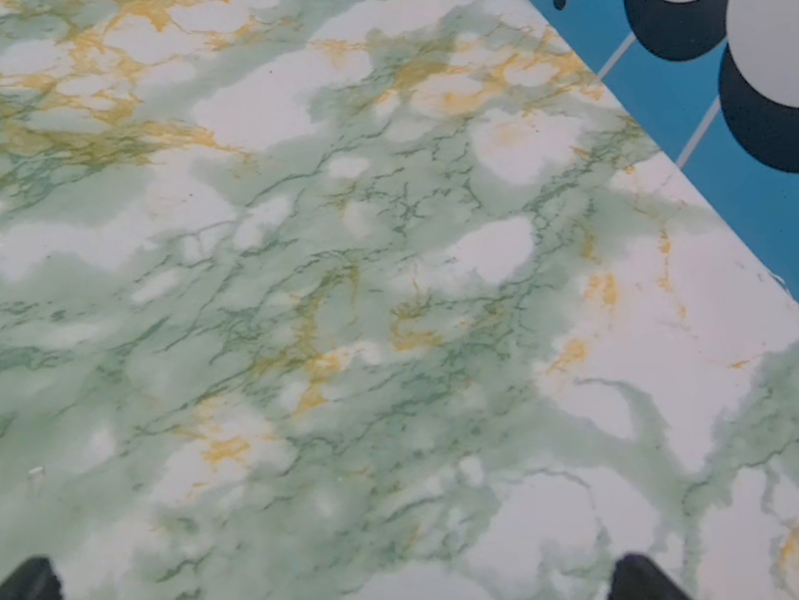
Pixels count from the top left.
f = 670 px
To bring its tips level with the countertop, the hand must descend 0.088m.
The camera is 0.191m above the countertop.
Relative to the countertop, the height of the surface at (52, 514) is 0.000m.
